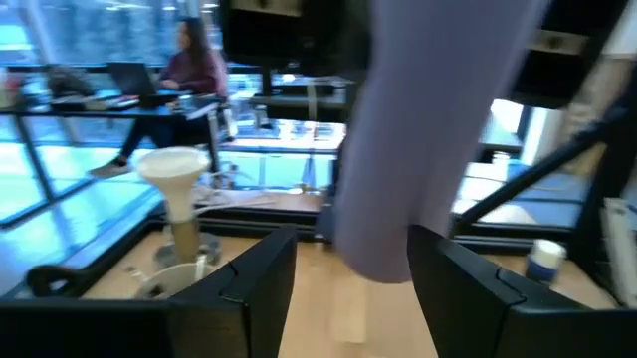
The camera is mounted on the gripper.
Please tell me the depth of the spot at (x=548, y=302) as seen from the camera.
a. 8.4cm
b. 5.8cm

b.

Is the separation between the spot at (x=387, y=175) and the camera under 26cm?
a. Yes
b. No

a.

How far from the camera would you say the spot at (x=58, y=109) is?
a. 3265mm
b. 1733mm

b.

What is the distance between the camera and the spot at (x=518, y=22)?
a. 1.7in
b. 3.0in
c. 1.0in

b.

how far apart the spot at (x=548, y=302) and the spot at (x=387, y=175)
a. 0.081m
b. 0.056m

b.

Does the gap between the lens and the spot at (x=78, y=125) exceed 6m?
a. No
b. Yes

a.

